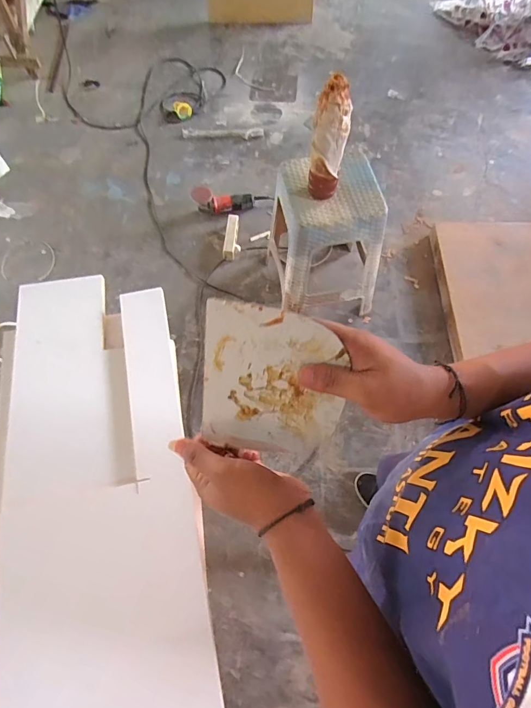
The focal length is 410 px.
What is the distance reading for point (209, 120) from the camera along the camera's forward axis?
6.982 ft

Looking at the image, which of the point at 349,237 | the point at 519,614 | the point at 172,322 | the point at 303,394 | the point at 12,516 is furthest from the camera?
the point at 172,322

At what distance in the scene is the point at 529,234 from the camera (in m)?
1.68

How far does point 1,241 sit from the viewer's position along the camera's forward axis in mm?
1820

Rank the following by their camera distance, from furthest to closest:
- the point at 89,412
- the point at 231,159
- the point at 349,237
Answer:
the point at 231,159 → the point at 349,237 → the point at 89,412

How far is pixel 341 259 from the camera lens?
1.74 meters

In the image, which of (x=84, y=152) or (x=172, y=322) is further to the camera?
(x=84, y=152)

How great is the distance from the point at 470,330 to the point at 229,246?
3.237 ft

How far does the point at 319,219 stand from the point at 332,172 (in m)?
0.12

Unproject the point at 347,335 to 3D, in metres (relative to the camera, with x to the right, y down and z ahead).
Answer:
(0.064, -0.014, 0.321)

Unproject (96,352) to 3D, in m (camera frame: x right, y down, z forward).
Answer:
(-0.365, -0.001, 0.908)

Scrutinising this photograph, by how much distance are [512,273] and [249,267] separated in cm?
99.5

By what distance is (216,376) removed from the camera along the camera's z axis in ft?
1.16

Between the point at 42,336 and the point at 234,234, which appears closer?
the point at 42,336

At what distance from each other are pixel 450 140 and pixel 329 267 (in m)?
0.97

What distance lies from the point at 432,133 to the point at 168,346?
6.089ft

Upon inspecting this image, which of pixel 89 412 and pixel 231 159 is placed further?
pixel 231 159

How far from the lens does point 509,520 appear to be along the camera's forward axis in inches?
8.76

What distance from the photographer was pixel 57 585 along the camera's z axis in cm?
71.8

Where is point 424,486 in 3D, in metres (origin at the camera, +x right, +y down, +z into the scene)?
(0.129, 0.108, 0.326)

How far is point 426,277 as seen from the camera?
167.5cm

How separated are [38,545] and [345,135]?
1.10m

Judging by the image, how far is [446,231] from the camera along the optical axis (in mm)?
1685
